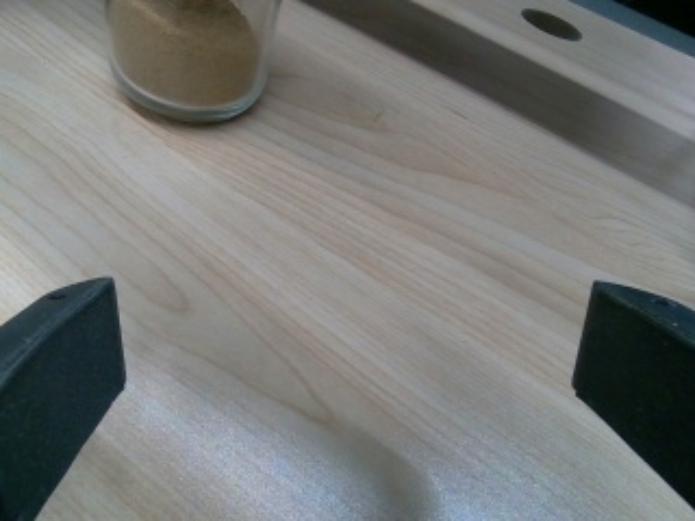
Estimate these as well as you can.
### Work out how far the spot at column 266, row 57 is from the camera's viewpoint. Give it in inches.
4.4 inches

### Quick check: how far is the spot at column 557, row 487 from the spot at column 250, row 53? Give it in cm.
10.2 centimeters

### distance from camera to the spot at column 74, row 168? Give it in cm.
8.9 centimeters

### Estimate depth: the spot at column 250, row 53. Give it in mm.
102 millimeters

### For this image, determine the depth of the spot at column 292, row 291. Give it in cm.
8.7 centimeters

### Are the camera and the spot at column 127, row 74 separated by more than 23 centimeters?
no

